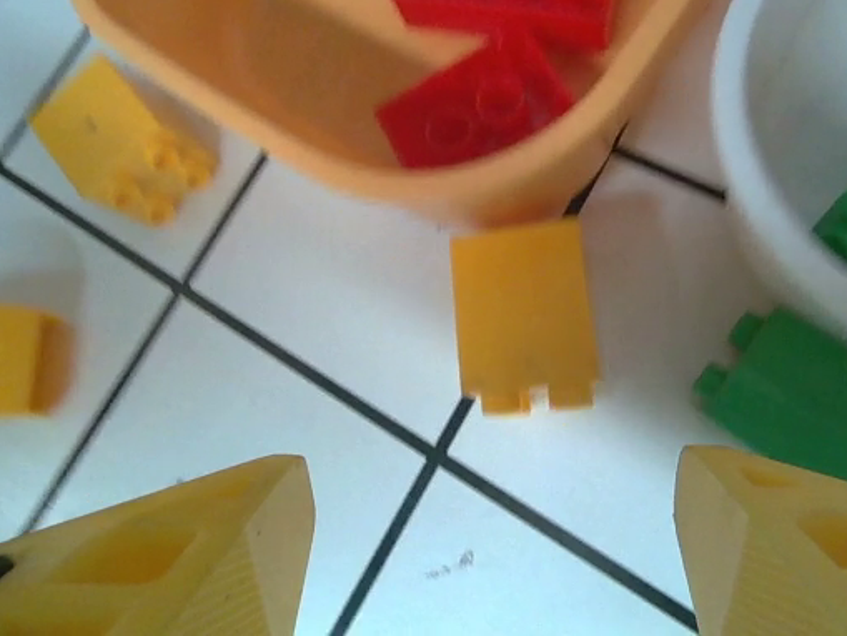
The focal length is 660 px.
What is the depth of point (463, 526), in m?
0.172
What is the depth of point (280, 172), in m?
0.214
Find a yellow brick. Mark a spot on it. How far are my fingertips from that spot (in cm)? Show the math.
Where the fingertips would meet: pixel (489, 486), depth ≈ 9.3 cm
Yellow brick: pixel (521, 315), depth ≈ 15.2 cm
Ahead = object depth - fingertip depth = 15.2 - 9.3 = 5.9 cm
Right of the fingertips ≈ 0.9 cm
Down from the fingertips ≈ -1.8 cm
Straight-line distance = √(ahead² + right² + down²) = √(5.9² + 0.9² + (-1.8)²) = 6.2 cm
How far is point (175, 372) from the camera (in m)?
0.203
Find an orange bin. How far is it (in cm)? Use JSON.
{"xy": [193, 20], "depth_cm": 20.7}
